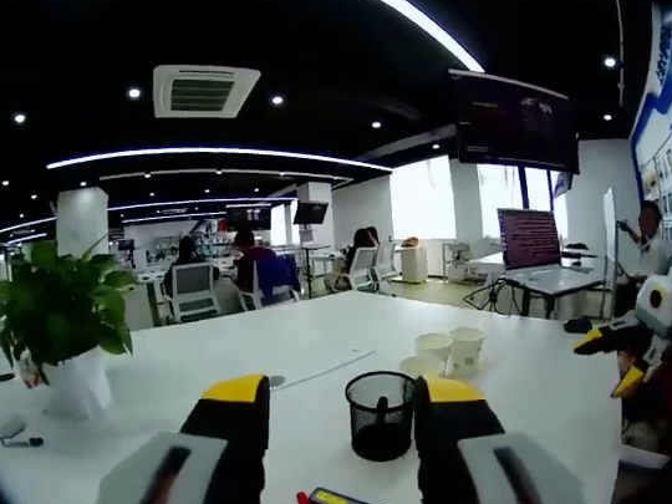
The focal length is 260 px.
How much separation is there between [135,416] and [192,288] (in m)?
2.270

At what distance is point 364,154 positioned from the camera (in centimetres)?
507.2

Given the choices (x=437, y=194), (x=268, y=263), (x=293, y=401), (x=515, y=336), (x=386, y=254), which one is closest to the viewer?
(x=293, y=401)

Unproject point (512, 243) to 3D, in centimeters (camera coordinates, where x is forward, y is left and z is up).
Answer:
(78.1, -62.5, 3.8)

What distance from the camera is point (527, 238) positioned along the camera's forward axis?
2.583 ft

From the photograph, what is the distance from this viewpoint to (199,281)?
234.3 centimetres

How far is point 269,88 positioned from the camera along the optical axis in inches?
100.85

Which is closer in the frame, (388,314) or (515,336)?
(515,336)

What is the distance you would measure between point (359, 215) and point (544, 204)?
3.922 meters

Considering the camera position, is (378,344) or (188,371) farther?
(378,344)

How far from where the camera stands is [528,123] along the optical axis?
690 millimetres

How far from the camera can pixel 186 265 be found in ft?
7.267

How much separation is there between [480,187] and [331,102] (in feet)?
10.040

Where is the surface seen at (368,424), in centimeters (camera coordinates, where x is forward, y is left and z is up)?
(24.7, -3.7, -19.4)

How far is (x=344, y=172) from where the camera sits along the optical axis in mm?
5537

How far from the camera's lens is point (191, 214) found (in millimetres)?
5405

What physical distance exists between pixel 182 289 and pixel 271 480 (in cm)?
245.4

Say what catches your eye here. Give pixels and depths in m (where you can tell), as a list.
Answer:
- potted plant (64, 322)
- black mesh pen holder (381, 416)
- white table (294, 335): 0.733 m
